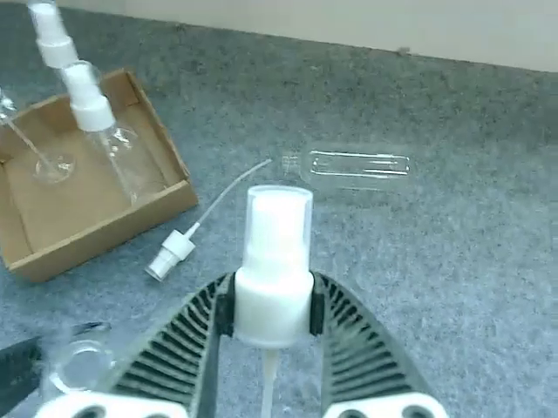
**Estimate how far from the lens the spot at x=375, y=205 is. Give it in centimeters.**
35.7

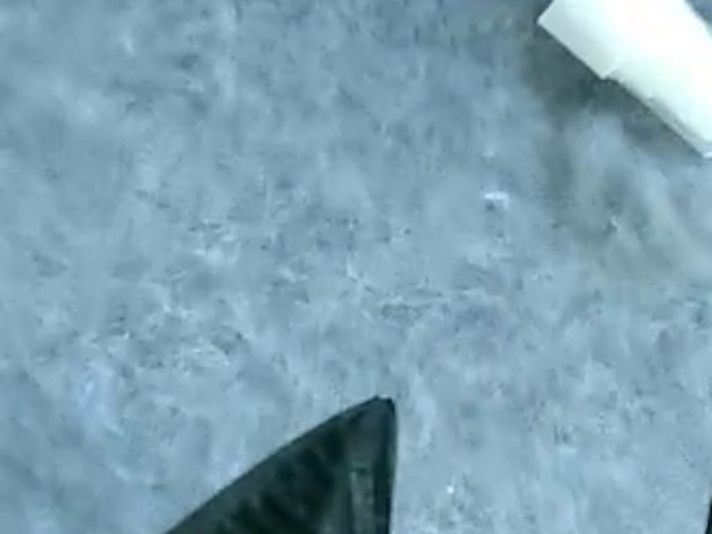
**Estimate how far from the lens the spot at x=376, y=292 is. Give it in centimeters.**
19.3

